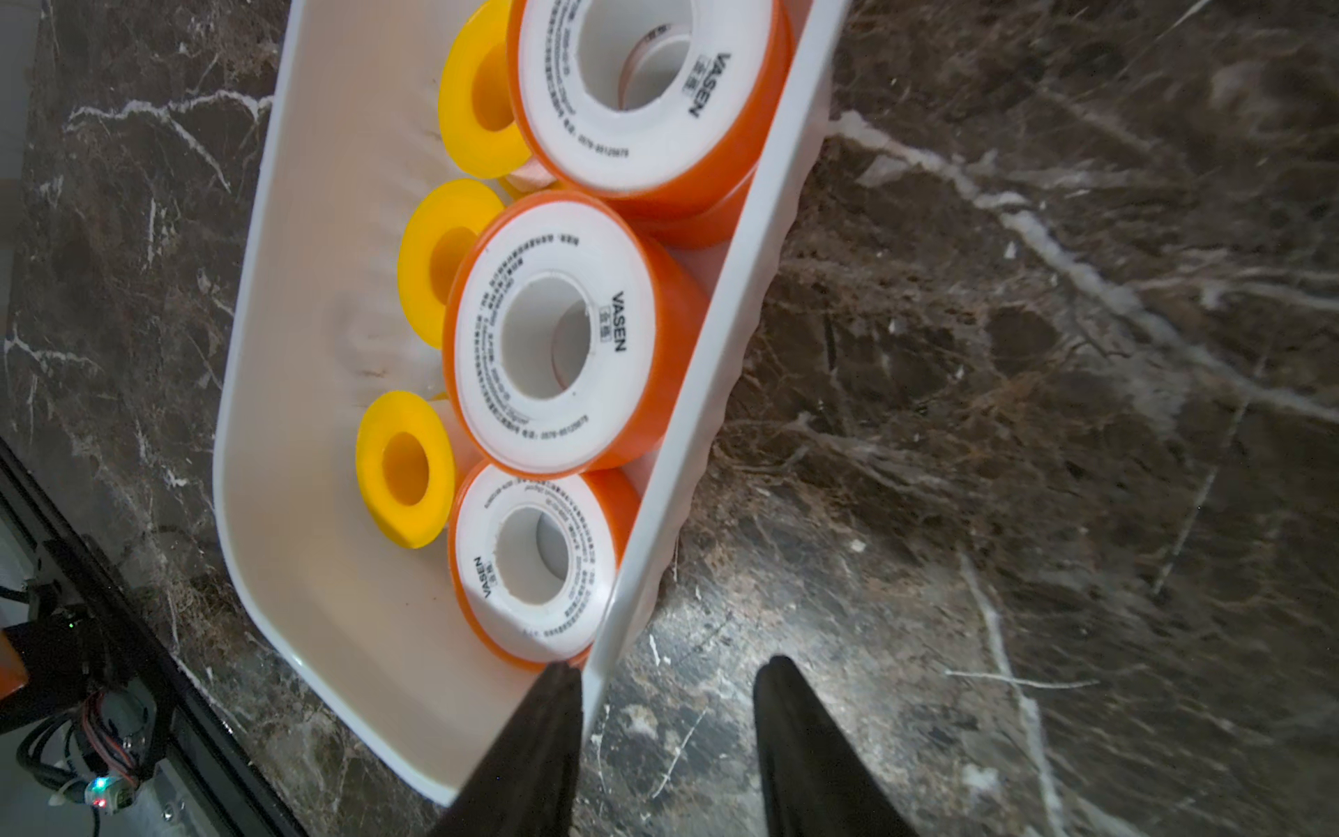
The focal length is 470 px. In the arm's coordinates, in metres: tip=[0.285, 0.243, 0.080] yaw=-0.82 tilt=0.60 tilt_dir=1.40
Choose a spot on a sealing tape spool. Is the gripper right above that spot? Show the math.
Sealing tape spool: at (532, 309)
Going straight down, the gripper lands at: (748, 577)
Error right in the image: about -0.052 m
Error up in the image: about 0.079 m
Image right, in the arm's axes = (cos(yaw), sin(yaw)) = (cos(-0.82), sin(-0.82)) = (0.682, -0.731)
Image up, in the arm's axes = (-sin(yaw), cos(yaw)) = (0.731, 0.682)
Move = error right * image right + error up * image up = -0.052 * (0.682, -0.731) + 0.079 * (0.731, 0.682) = (0.022, 0.092) m
Target = tip + move = (0.285, 0.243) + (0.022, 0.092) = (0.307, 0.335) m
Length of the move = sqrt(0.022^2 + 0.092^2) = 0.095 m
Lined up (within 0.02 m)? 0.095 >= 0.02, so no
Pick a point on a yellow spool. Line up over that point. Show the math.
Yellow spool: at (462, 204)
Going straight down, the gripper lands at: (748, 577)
Error right in the image: about -0.098 m
Error up in the image: about 0.121 m
Image right, in the arm's axes = (cos(yaw), sin(yaw)) = (cos(-0.82), sin(-0.82)) = (0.682, -0.731)
Image up, in the arm's axes = (-sin(yaw), cos(yaw)) = (0.731, 0.682)
Move = error right * image right + error up * image up = -0.098 * (0.682, -0.731) + 0.121 * (0.731, 0.682) = (0.022, 0.154) m
Target = tip + move = (0.285, 0.243) + (0.022, 0.154) = (0.307, 0.397) m
Length of the move = sqrt(0.022^2 + 0.154^2) = 0.156 m
Already lined up (within 0.02 m)? 0.156 >= 0.02, so no
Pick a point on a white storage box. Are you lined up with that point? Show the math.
White storage box: at (351, 602)
Going straight down, the gripper lands at: (748, 577)
Error right in the image: about -0.137 m
Error up in the image: about -0.014 m
Image right, in the arm's axes = (cos(yaw), sin(yaw)) = (cos(-0.82), sin(-0.82)) = (0.682, -0.731)
Image up, in the arm's axes = (-sin(yaw), cos(yaw)) = (0.731, 0.682)
Move = error right * image right + error up * image up = -0.137 * (0.682, -0.731) + (-0.014) * (0.731, 0.682) = (-0.104, 0.091) m
Target = tip + move = (0.285, 0.243) + (-0.104, 0.091) = (0.181, 0.334) m
Length of the move = sqrt((-0.104)^2 + 0.091^2) = 0.138 m
Lined up (within 0.02 m)? 0.138 >= 0.02, so no
